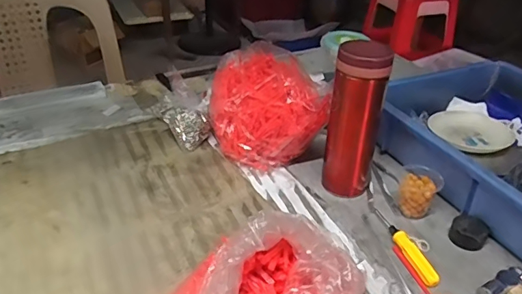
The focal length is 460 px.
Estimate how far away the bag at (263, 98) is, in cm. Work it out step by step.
Edge pixels: (265, 41), (265, 171)
Actual size ≈ 18.1 cm
Apparent size = 171 - 41 = 130 px
Distance from the camera = focal length × actual size / apparent size = 460 × 18.1 / 130 = 64.0 cm
